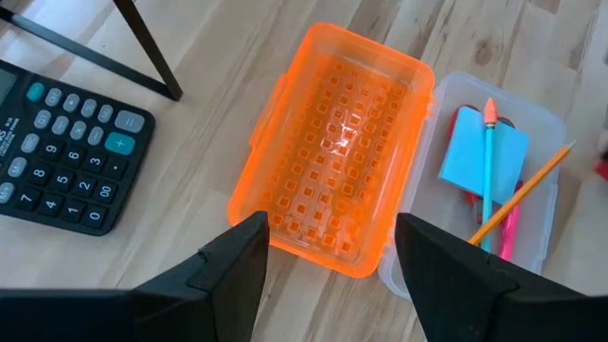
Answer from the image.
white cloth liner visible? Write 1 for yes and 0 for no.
0
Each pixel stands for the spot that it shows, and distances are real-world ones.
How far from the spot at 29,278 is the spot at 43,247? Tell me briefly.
roughly 2.6 cm
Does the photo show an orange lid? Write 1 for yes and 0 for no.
1
